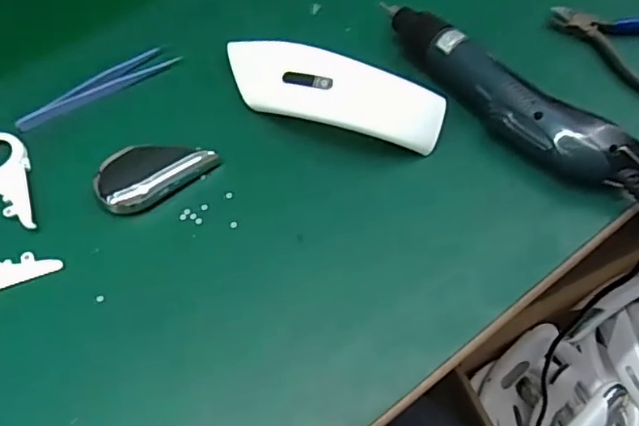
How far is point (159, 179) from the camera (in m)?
0.394
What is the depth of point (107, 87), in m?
0.430
